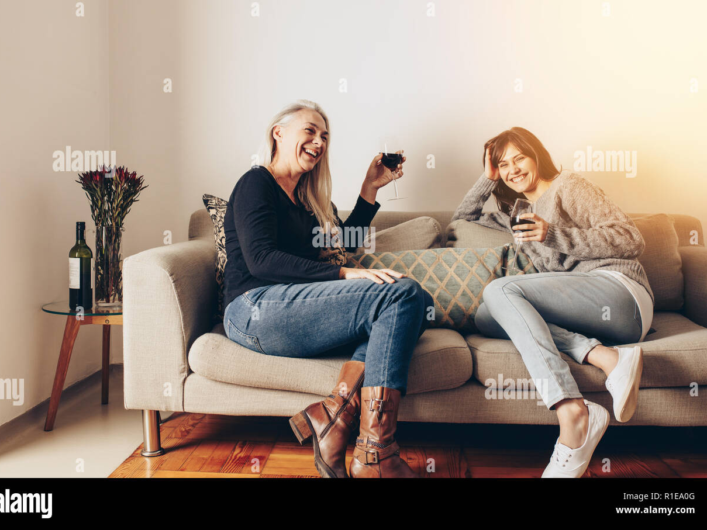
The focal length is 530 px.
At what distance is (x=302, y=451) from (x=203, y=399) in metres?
0.35

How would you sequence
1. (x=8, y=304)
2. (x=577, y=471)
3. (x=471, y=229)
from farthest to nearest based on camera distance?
(x=471, y=229)
(x=8, y=304)
(x=577, y=471)

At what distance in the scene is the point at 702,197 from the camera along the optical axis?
240 cm

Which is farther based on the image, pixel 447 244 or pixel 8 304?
pixel 447 244

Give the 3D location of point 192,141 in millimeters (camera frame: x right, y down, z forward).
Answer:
(-733, -562, 2405)

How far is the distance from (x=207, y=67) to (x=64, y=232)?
3.12ft

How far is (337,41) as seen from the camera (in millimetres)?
2360

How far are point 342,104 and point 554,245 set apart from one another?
1.15 meters

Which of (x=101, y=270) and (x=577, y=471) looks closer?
(x=577, y=471)

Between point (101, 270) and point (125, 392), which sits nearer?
point (125, 392)

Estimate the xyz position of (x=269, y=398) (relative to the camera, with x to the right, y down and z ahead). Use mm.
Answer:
(-237, 374, 1491)

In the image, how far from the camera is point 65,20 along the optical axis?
6.76 feet

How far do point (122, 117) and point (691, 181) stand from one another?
101 inches

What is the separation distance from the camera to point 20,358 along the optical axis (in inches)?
70.4

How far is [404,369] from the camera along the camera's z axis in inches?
53.2

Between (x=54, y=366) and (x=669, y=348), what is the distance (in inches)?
81.3

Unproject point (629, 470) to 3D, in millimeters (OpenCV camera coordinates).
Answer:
(784, 583, 1529)

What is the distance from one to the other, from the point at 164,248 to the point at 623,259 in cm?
146

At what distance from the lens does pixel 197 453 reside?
5.23ft

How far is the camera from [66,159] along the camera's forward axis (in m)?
2.06

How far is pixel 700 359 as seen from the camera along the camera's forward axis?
1.48 meters

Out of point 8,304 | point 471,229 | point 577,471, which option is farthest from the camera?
point 471,229

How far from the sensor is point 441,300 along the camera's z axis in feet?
5.88
